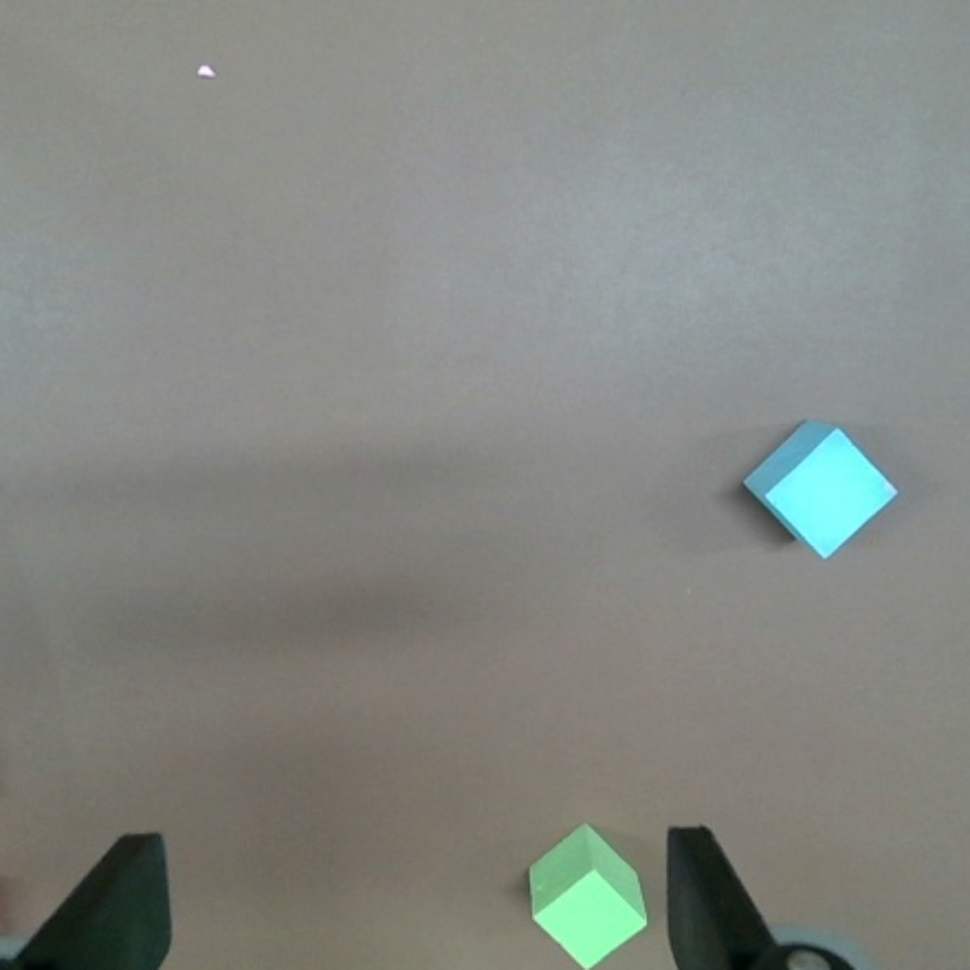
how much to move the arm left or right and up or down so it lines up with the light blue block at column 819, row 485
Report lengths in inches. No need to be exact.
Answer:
Approximately 9 in right and 2 in up.
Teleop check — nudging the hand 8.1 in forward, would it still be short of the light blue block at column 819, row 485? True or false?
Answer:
true
